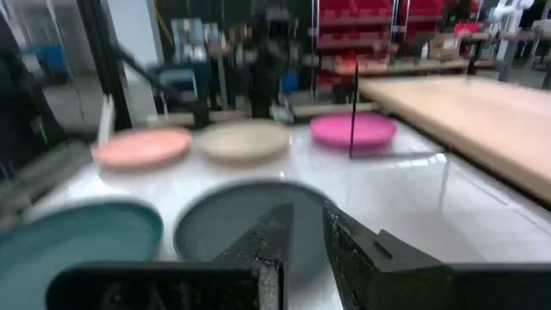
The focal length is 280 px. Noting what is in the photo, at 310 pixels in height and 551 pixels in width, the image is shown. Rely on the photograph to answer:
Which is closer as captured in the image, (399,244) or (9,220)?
(399,244)

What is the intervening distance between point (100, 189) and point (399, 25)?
4.025m

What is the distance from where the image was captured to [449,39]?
278.6 centimetres

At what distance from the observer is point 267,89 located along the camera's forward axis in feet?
2.238

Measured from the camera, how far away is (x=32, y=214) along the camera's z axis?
1.264 feet

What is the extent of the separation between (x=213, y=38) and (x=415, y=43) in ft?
6.995

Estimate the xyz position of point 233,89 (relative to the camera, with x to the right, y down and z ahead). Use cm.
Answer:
(-43.5, -67.4, 285.0)

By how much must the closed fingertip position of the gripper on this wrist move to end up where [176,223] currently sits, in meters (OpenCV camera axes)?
(-0.125, 0.059, 0.210)

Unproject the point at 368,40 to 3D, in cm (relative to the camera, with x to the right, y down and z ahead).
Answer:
(119.6, -149.6, 360.5)

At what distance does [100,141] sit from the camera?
60.0 cm

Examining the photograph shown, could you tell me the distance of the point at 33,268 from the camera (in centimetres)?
28.9

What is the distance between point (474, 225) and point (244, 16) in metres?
3.615

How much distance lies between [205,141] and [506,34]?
3.082 meters

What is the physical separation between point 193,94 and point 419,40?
246.7 centimetres

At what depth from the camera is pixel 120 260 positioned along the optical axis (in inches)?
11.62

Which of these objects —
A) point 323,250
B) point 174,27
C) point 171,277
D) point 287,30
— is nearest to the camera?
point 171,277

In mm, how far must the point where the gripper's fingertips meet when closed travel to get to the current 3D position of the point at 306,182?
339

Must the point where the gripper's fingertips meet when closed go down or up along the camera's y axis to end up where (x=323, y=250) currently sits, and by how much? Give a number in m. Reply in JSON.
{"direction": "down", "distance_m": 0.086}

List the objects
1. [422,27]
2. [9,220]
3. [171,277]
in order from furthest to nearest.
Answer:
[422,27] → [9,220] → [171,277]

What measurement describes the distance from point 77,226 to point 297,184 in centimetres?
28.5

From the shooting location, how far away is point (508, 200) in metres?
0.380

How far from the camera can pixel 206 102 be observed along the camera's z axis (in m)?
2.538

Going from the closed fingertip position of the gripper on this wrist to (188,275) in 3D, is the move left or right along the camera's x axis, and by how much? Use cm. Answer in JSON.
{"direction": "left", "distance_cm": 2.2}

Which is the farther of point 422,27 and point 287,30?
point 422,27

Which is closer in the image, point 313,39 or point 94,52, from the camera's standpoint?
point 94,52

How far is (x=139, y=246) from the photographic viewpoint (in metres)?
0.311

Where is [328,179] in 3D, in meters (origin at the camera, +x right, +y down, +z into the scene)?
(0.085, 0.039, 0.452)
